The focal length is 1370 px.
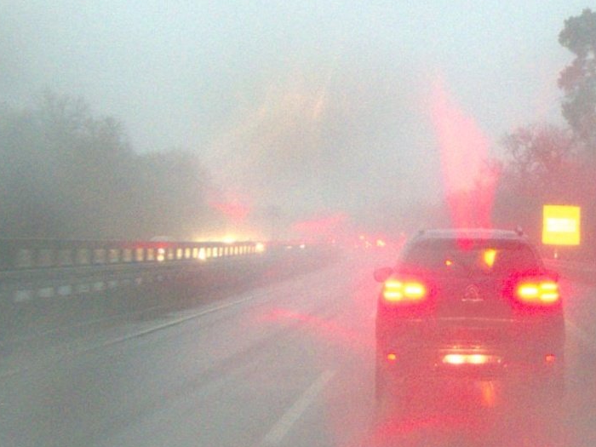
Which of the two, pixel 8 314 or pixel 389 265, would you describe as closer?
pixel 389 265

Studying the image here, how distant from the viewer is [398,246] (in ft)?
38.6

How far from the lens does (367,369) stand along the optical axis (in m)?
11.9

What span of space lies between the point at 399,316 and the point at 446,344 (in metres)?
0.46

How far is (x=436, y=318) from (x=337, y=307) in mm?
850

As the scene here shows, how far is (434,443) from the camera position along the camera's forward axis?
11.7 metres

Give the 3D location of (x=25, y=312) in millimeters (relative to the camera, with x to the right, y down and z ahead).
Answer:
(-4536, 1431, 23960)

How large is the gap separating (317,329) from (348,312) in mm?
317

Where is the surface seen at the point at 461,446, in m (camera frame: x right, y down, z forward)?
(1.37, 1.80, 11.52)

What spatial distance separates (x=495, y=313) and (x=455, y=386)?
674 mm

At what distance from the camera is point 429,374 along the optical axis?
1175 centimetres

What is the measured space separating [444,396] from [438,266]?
3.53ft

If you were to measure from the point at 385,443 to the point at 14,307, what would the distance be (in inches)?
538

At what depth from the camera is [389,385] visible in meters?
11.8

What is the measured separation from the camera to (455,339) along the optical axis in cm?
1168

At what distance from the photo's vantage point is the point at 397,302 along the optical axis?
1180cm

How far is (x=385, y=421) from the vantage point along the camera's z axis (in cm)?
1176

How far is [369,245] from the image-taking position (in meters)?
11.7

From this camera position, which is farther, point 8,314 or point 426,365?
point 8,314

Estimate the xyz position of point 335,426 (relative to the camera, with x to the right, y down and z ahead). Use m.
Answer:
(0.32, 1.63, 11.60)

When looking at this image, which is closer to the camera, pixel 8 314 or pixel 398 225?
pixel 398 225
